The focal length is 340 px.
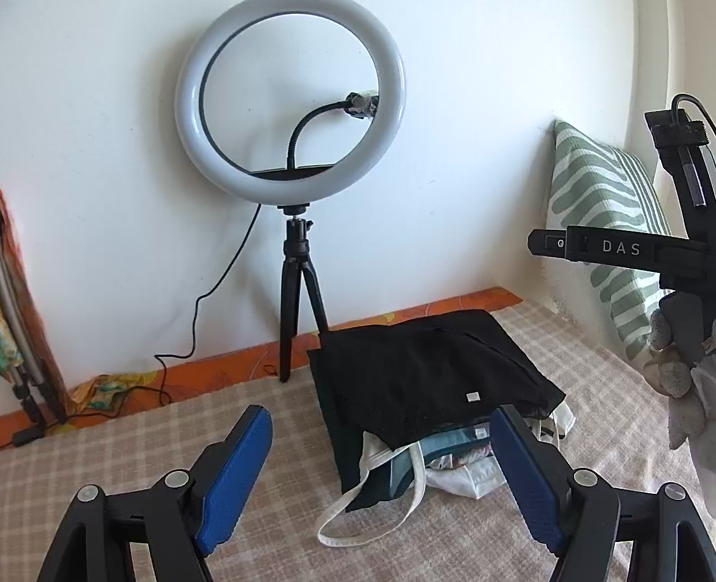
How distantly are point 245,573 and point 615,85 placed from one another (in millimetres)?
1279

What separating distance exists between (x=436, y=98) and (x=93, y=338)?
0.61m

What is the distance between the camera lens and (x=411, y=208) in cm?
53.8

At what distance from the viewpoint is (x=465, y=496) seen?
0.918 ft

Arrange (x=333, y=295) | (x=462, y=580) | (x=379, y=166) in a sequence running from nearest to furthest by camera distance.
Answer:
(x=462, y=580) < (x=379, y=166) < (x=333, y=295)

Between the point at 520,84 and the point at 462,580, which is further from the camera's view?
the point at 520,84

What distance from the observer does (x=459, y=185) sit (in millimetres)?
561

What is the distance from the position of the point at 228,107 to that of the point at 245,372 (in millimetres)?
347

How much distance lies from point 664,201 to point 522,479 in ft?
4.43

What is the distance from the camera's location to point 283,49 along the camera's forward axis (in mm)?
333

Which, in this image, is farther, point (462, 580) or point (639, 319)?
point (639, 319)

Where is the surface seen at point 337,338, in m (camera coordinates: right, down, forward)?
(-0.023, 0.051, 0.370)

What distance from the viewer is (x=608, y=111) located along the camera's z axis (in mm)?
678

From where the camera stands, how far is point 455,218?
593mm

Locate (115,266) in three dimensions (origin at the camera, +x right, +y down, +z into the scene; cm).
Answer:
(-30.6, -3.7, 35.1)

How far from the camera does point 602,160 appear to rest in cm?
59.8

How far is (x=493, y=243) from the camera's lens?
2.209ft

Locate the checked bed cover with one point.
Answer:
[111, 482]
